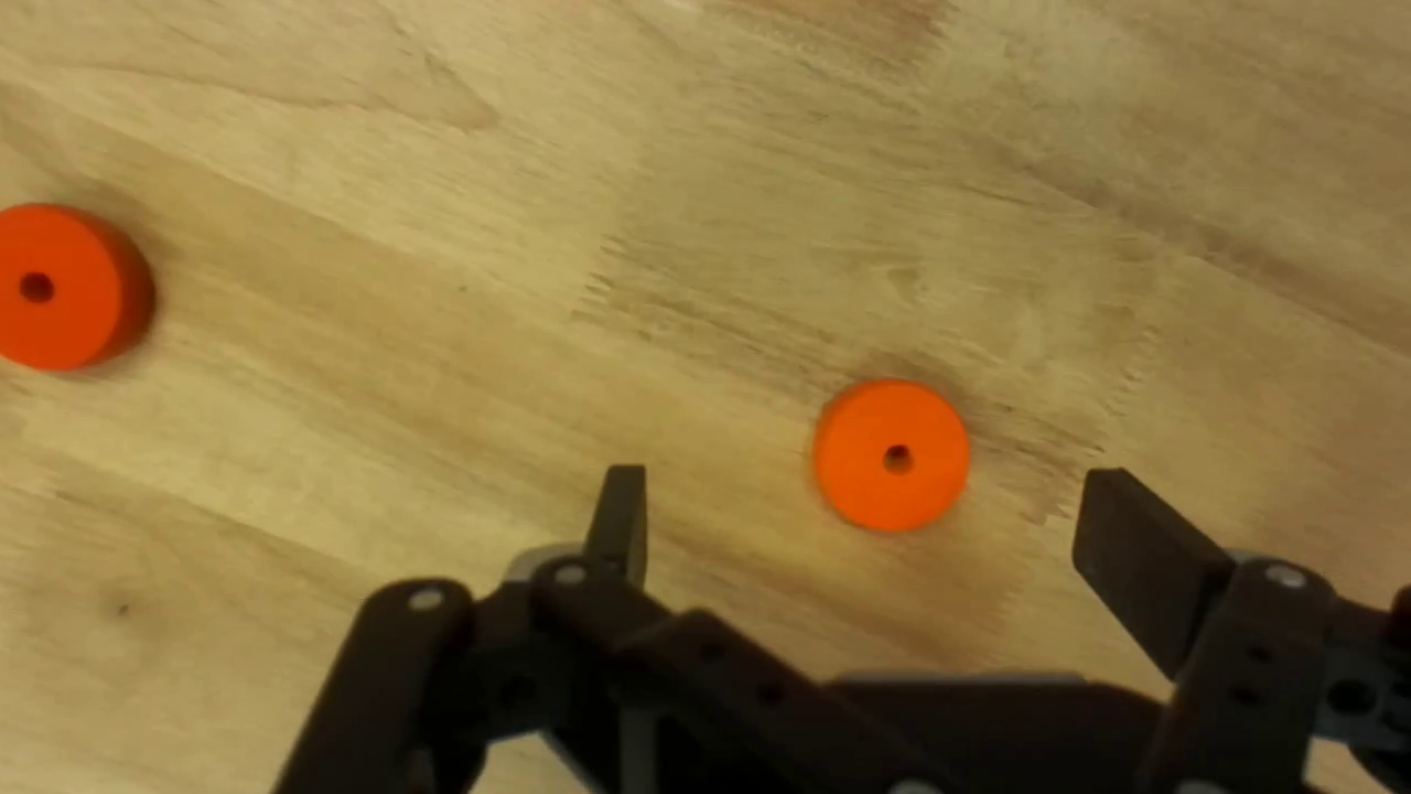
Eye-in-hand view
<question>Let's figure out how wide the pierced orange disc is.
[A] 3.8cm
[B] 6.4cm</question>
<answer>[A] 3.8cm</answer>
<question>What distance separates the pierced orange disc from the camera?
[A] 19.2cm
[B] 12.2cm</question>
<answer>[A] 19.2cm</answer>
